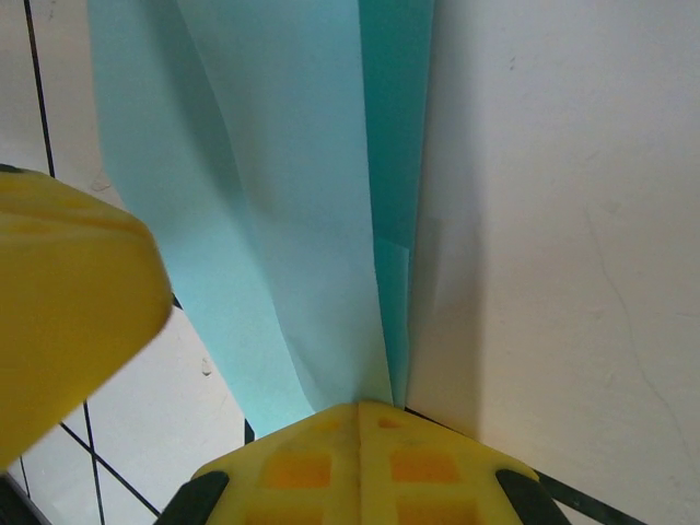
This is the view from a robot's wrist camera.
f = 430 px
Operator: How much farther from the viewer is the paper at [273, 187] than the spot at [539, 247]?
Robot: Around 1.0 inches
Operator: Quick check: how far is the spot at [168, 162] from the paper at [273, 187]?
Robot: Around 1.5 inches
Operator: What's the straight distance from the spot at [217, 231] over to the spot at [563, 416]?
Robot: Around 3.3 inches
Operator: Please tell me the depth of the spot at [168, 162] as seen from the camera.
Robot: Around 4.3 inches
